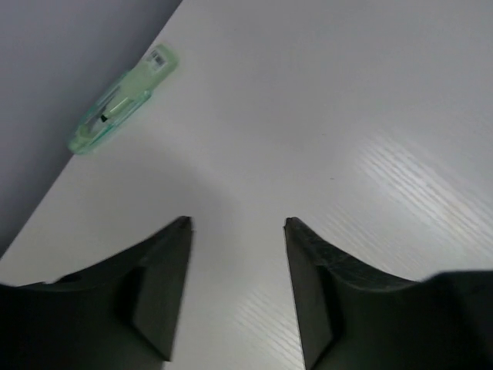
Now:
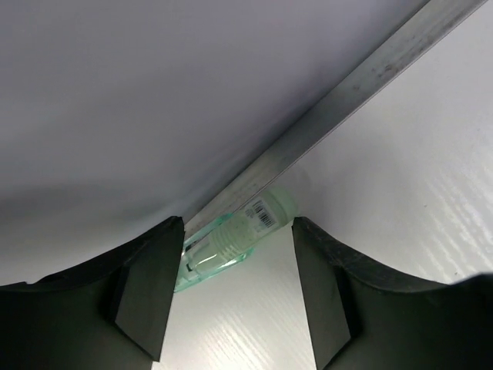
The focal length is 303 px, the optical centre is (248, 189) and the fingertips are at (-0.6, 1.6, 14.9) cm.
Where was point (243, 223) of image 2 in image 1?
[144, 66]
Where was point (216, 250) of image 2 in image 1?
[126, 93]
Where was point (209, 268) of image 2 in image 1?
[120, 112]
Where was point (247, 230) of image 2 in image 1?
[147, 70]
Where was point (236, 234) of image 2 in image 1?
[140, 76]
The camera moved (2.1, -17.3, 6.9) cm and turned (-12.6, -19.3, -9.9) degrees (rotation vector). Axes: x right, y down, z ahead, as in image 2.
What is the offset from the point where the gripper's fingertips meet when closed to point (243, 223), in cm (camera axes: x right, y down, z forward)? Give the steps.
In image 1: (144, 66)
Lens distortion: small
Without the rotation = (144, 66) rotated by (12.6, 19.3, 9.9) degrees = (274, -21)
Disparity in y = -21 - 223 = -244 px
Pixels from centre = -21 - 189 = -210 px
Depth = (focal length * move down - pixels from centre * move ahead) / disparity = (303 * (-17.3) - (-210) * 6.9) / (-244) = (-5241.9 - (-1449)) / (-244) = -3792.9 / (-244) = 15.5 cm
Right of the camera = (x - centre x) * depth / focal length = (243 - 248) * 15.5 / 303 = -0.3 cm
Down from the camera = (y - centre y) * depth / focal length = (223 - 189) * 15.5 / 303 = 1.7 cm
From the fingertips = (right, down, depth) - fingertips = (-0.3, 1.7, 15.5) - (-0.6, 1.6, 14.9) = (0.3, 0.1, 0.6) cm
Would closing now pinch that exact spot? yes
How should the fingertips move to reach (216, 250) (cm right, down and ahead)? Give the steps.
In image 1: (126, 93)
Lens distortion: small
Without the rotation = (126, 93) rotated by (12.6, 19.3, 9.9) degrees = (252, 10)
Disparity in y = 10 - 250 = -240 px
Pixels from centre = 10 - 189 = -179 px
Depth = (focal length * move down - pixels from centre * move ahead) / disparity = (303 * (-17.3) - (-179) * 6.9) / (-240) = (-5241.9 - (-1235.1)) / (-240) = -4006.8 / (-240) = 16.7 cm
Right of the camera = (x - centre x) * depth / focal length = (216 - 248) * 16.7 / 303 = -1.8 cm
Down from the camera = (y - centre y) * depth / focal length = (250 - 189) * 16.7 / 303 = 3.4 cm
From the fingertips = (right, down, depth) - fingertips = (-1.8, 3.4, 16.7) - (-0.6, 1.6, 14.9) = (-1.2, 1.8, 1.8) cm
Would closing now pinch that exact spot? no
